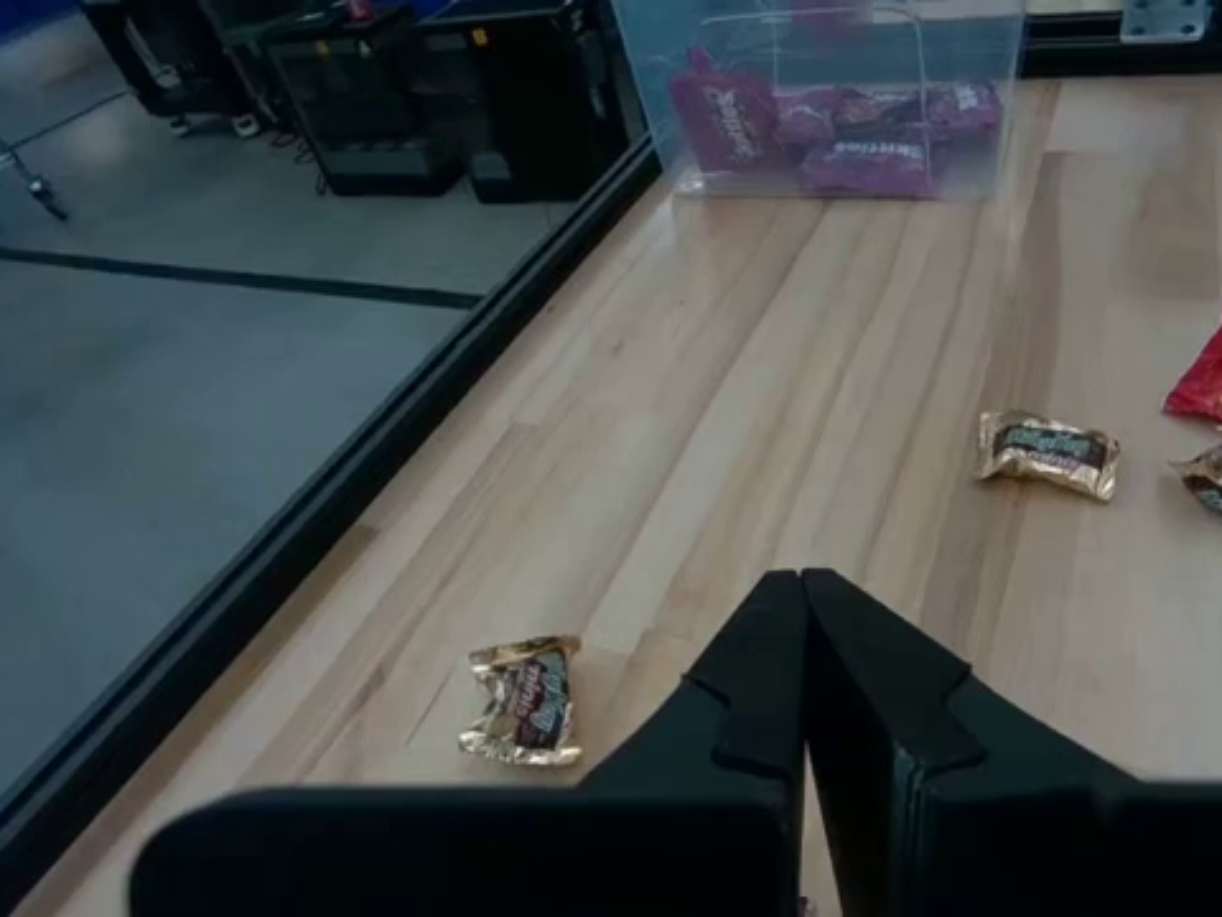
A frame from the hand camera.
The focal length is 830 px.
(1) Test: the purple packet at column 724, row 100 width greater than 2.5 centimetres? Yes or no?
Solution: Yes
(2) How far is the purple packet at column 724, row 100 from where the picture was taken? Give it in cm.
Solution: 48.8 centimetres
